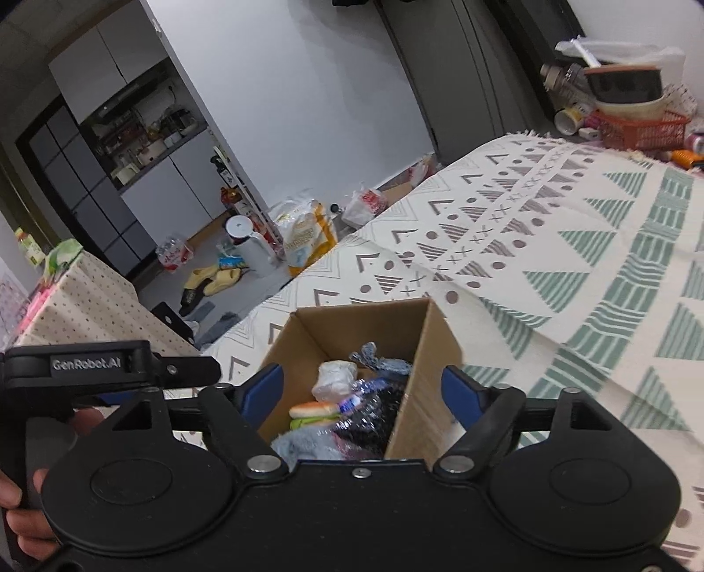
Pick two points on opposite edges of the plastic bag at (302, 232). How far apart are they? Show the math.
Real size ≈ 20.5 cm
Edge pixels: (283, 240), (330, 222)
Apparent size = sqrt((330 - 283)^2 + (240 - 222)^2) = 50 px
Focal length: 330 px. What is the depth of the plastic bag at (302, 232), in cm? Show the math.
Depth = focal length * real size / apparent size = 330 * 20.5 / 50 = 135.3 cm
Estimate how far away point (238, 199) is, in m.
1.779
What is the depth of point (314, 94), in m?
1.231
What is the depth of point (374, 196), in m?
1.423
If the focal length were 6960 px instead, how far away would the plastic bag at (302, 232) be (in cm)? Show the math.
Depth = focal length * real size / apparent size = 6960 * 20.5 / 50 = 2853.6 cm
